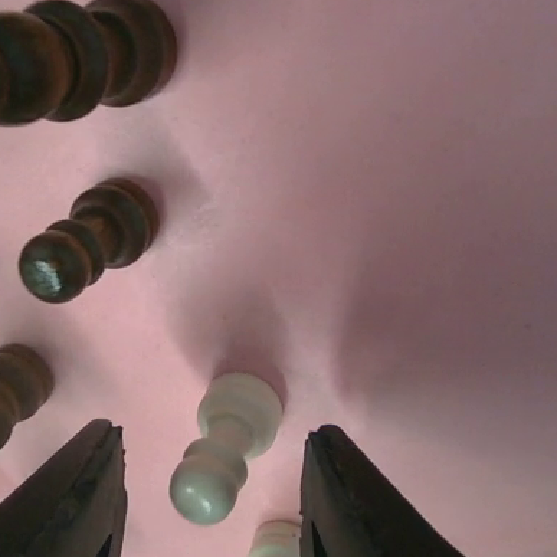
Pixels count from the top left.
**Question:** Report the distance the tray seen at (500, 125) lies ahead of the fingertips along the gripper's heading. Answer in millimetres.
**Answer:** 10 mm

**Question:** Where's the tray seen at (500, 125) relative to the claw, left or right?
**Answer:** right

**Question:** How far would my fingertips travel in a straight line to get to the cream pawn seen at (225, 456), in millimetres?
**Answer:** 2 mm

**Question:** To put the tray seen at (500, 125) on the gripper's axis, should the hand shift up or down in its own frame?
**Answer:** up

